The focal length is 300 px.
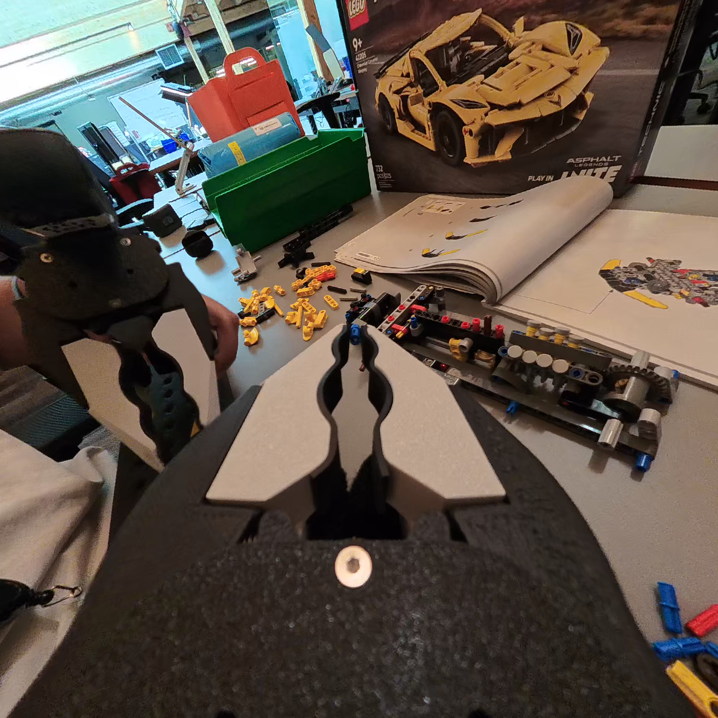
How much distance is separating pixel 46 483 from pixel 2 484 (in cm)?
2.3

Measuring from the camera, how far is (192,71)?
15.956 ft

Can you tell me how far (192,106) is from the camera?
1320 mm

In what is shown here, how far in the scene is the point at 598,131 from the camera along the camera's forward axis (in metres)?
0.312

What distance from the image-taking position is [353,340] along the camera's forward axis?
146 mm

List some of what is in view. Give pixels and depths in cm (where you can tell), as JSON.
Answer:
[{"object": "set box", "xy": [505, 93], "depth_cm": 34.6}, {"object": "small blue pin", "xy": [355, 333]}]

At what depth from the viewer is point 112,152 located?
9.609ft

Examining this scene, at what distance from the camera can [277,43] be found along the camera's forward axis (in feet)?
15.891

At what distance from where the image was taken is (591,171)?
0.336 metres

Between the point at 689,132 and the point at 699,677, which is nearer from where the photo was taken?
the point at 699,677

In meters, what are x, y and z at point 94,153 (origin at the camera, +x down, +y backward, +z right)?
(-2.287, -3.358, -2.950)

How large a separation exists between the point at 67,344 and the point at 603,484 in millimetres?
310

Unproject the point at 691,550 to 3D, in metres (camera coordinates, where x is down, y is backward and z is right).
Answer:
(0.083, -0.131, 0.145)

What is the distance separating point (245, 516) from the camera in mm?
61

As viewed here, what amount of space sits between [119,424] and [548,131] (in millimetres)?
490

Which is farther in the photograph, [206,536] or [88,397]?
[88,397]

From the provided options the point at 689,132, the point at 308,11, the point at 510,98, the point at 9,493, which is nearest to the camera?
the point at 9,493

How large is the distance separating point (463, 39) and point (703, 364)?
1.354ft
